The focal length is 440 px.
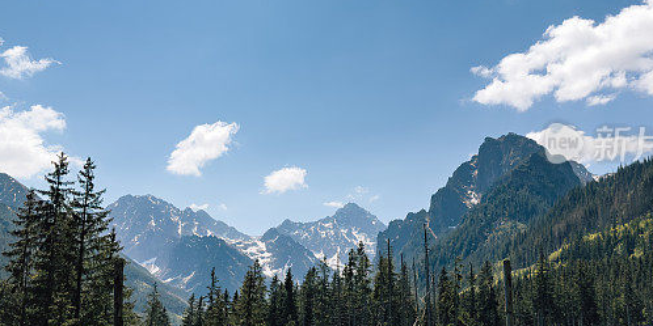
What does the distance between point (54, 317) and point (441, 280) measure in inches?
2430

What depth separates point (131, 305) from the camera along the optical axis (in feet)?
101

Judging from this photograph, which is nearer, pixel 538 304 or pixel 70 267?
pixel 70 267

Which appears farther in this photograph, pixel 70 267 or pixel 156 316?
pixel 156 316

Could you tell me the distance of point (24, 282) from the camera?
89.8ft

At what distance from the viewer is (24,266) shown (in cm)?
2720

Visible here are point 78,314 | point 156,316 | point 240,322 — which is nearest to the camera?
point 78,314

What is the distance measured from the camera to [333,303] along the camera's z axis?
2721 inches

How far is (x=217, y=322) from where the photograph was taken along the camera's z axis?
2019 inches

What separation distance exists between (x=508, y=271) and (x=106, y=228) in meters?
22.2

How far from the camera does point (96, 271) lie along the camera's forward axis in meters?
27.7

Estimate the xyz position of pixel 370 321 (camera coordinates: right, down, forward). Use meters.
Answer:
(6.84, 25.33, 71.77)

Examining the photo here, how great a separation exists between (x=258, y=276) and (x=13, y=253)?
24185 mm

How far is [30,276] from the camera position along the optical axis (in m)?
26.9

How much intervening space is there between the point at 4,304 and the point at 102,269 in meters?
9.13

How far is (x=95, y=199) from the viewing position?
1067 inches

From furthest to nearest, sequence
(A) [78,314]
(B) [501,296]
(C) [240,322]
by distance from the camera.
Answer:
1. (B) [501,296]
2. (C) [240,322]
3. (A) [78,314]

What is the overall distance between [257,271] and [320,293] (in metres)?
27.3

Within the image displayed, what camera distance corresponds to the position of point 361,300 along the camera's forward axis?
6760cm

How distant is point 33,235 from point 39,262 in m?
2.43

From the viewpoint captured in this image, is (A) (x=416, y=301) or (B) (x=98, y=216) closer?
(B) (x=98, y=216)

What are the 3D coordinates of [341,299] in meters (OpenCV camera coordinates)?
(2.14, 20.92, 68.63)

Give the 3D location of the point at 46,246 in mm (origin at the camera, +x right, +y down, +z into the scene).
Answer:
(-16833, 5022, 25905)
